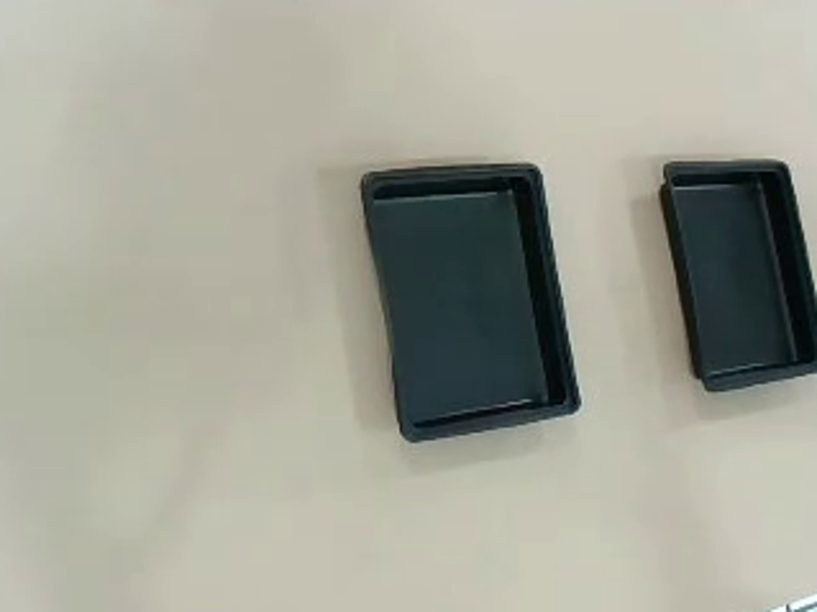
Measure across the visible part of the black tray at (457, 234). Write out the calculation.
Physical size ≈ 12.9 cm
Opposite edges: (385, 309), (557, 281)
Apparent size = √((557 − 385)² + (309 − 281)²) = 174 px
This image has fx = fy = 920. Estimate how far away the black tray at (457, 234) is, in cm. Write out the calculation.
Depth = focal length × physical size / apparent size = 920 × 12.9 / 174 = 68.2 cm
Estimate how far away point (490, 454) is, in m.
0.675
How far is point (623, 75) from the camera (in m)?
0.736
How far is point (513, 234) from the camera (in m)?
0.687
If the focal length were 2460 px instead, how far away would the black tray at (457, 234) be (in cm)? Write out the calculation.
Depth = focal length × physical size / apparent size = 2460 × 12.9 / 174 = 182.4 cm
